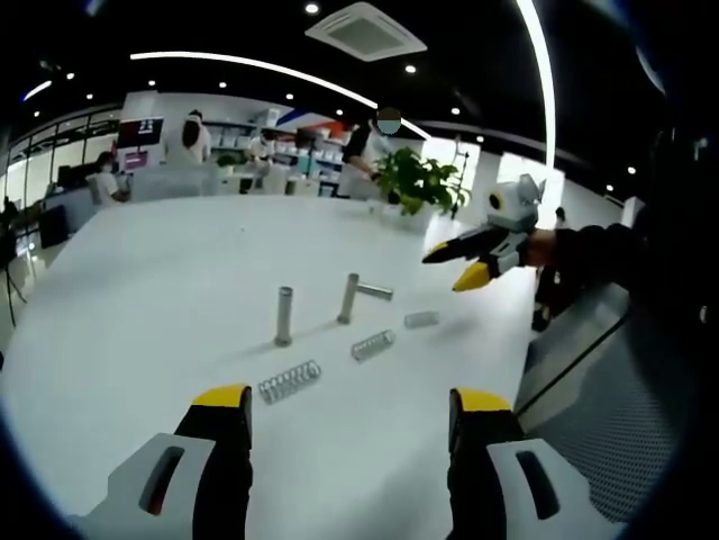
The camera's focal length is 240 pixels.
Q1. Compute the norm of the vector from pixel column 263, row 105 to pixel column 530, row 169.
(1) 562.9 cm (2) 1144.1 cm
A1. (1) 562.9 cm

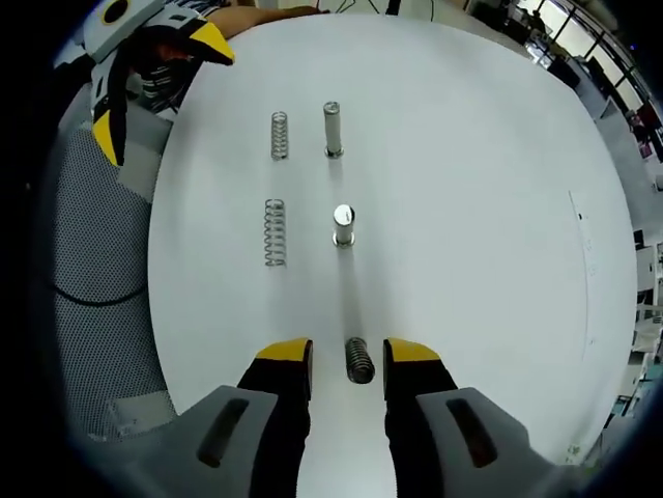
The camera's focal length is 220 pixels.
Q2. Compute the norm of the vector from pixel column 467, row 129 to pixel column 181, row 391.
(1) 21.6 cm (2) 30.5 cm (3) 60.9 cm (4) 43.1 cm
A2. (4) 43.1 cm

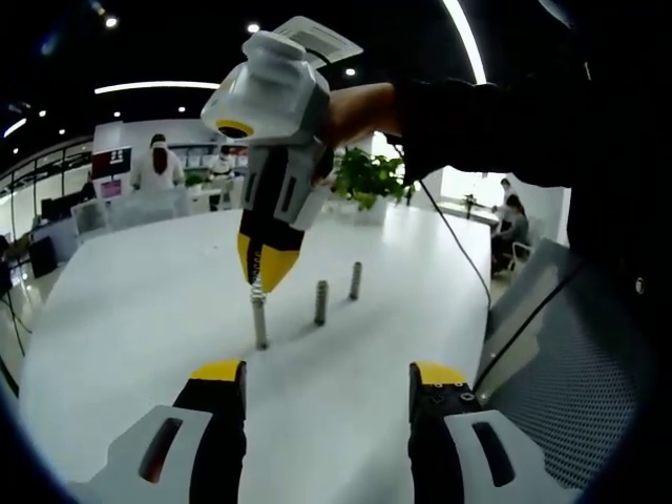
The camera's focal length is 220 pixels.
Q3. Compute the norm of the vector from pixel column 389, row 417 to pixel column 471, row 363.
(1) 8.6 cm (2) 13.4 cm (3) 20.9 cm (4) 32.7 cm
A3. (2) 13.4 cm

